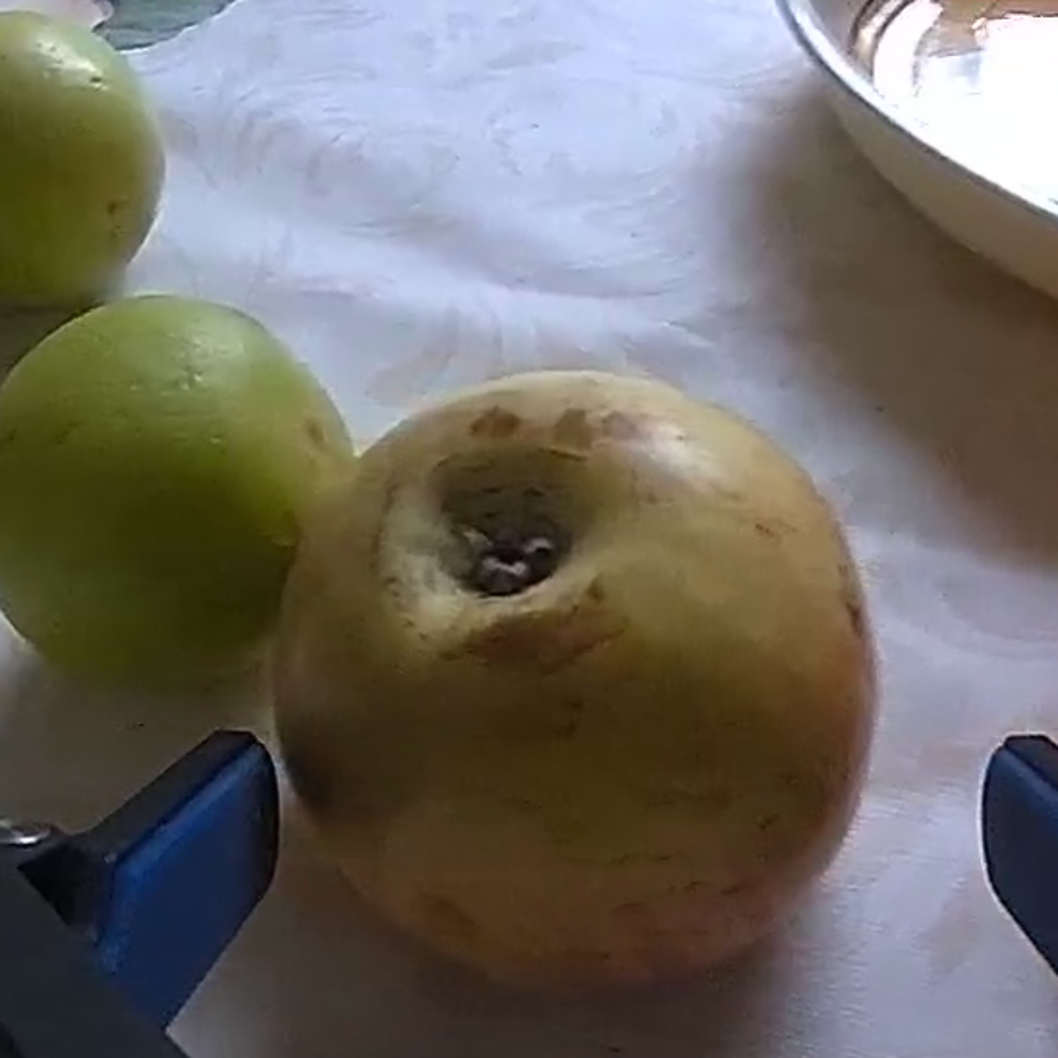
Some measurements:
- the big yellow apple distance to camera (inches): 5.4
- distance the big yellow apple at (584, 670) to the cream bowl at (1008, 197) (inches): 4.9
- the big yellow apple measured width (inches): 2.6
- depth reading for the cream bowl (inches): 8.8
